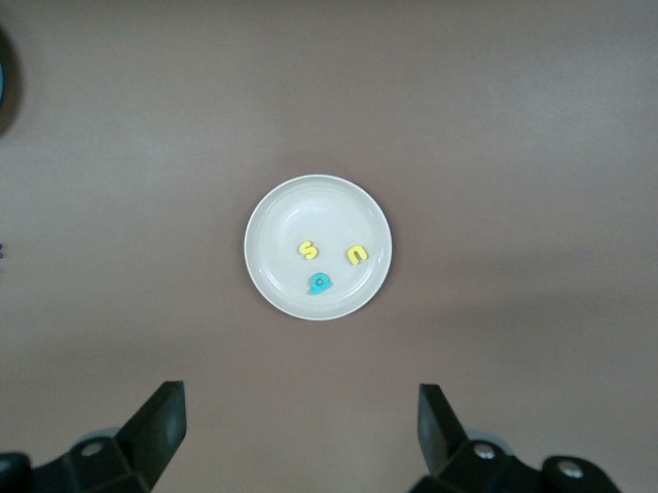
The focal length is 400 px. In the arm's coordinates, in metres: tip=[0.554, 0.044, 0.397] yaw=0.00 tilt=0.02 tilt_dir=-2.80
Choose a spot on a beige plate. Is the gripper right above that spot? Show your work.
Beige plate: pixel (278, 210)
Going straight down, the gripper lands at: (327, 255)
Error right in the picture ≈ -0.066 m
Error up in the picture ≈ 0.064 m
Picture right, in the arm's axes = (cos(yaw), sin(yaw)) = (cos(0.00), sin(0.00)) = (1.000, 0.000)
Picture up, in the arm's axes = (-sin(yaw), cos(yaw)) = (0.000, 1.000)
Move = error right · picture right + error up · picture up = -0.066 · (1.000, 0.000) + 0.064 · (0.000, 1.000) = (-0.066, 0.064) m
New position = tip + move = (0.554, 0.044) + (-0.066, 0.064) = (0.488, 0.108) m
Distance to move = √((-0.066)² + 0.064²) = 0.092 m
Lined up (within 0.02 m)? 0.092 ≥ 0.02, so no
